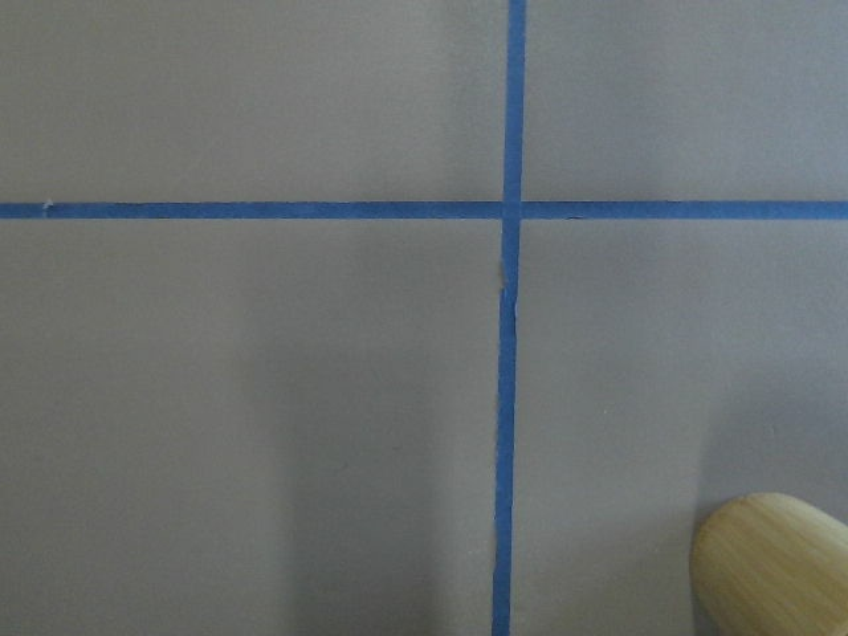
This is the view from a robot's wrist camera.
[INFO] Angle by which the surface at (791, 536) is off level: 84 deg
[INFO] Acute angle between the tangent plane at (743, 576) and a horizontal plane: 79 deg
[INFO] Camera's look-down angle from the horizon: 84 deg
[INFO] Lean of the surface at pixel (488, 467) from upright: 90 deg
